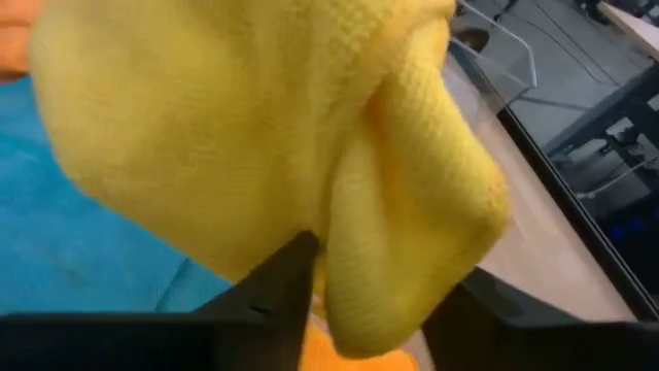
### How much reach is still needed along the approach axis to get level with the orange towel @ (19, 25)?
Options: 3.3 centimeters | 19.7 centimeters | 6.0 centimeters | 10.9 centimeters
19.7 centimeters

### To get the tool pointing straight at the yellow towel @ (254, 123), which way do I go and by how much?
Options: 3.2 centimeters left, then 3.9 centimeters down | 3.2 centimeters left, then 3.9 centimeters up | 3.2 centimeters right, then 3.9 centimeters down | 3.2 centimeters right, then 3.9 centimeters up
3.2 centimeters left, then 3.9 centimeters up

### Estimate the distance between the camera and the yellow towel @ (254, 123).
Options: 9.5 centimeters | 13.4 centimeters
9.5 centimeters

### Is the orange towel @ (19, 25) left or right of the robot hand?
Options: left | right
left

### How much do I need to move up or down, in my own frame, to center the gripper on the orange towel @ (19, 25)?
Options: 8.3 centimeters down | 8.3 centimeters up
8.3 centimeters up

